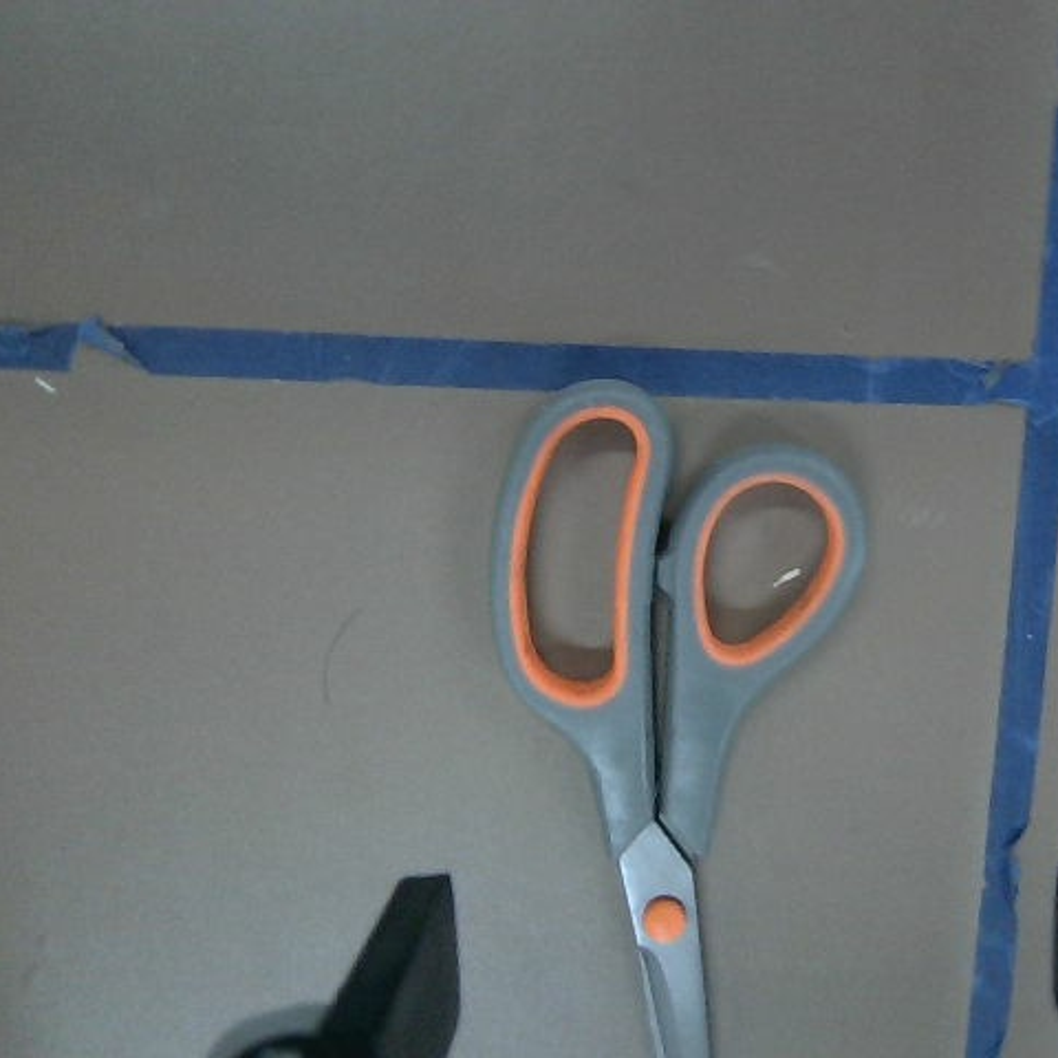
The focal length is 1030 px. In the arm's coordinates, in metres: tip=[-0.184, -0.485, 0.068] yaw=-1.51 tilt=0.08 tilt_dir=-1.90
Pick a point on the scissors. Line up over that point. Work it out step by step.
Scissors: at (660, 805)
Spot straight below the gripper: (705, 750)
Offset right in the picture ~ -0.011 m
Offset up in the picture ~ -0.013 m
Picture right, in the arm's axes = (cos(yaw), sin(yaw)) = (cos(-1.51), sin(-1.51)) = (0.061, -0.998)
Picture up, in the arm's axes = (-sin(yaw), cos(yaw)) = (0.998, 0.061)
Move = offset right * picture right + offset up * picture up = -0.011 * (0.061, -0.998) + (-0.013) * (0.998, 0.061) = (-0.014, 0.010) m
New position = tip + move = (-0.184, -0.485) + (-0.014, 0.010) = (-0.198, -0.475) m
Length of the move = sqrt((-0.014)**2 + 0.010**2) = 0.017 m
Lined up before moving (within 0.02 m)? 0.017 < 0.02, so yes
